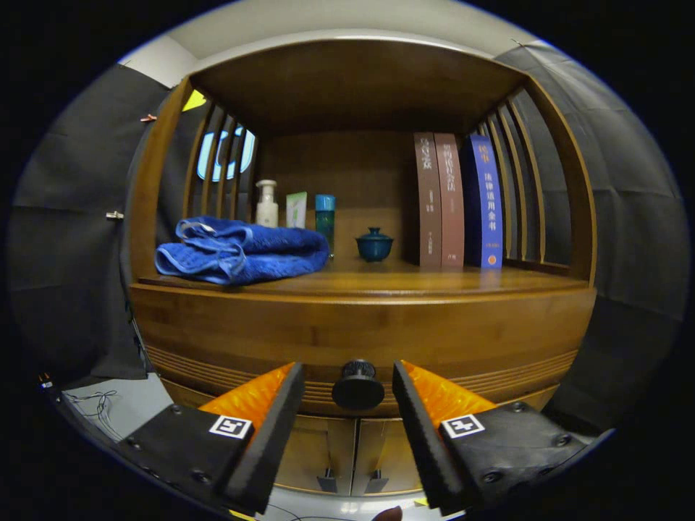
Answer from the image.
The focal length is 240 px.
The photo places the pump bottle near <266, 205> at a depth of 43.6 cm.
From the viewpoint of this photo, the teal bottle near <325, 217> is 43.4 cm away.
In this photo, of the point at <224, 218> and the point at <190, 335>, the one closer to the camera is the point at <190, 335>.
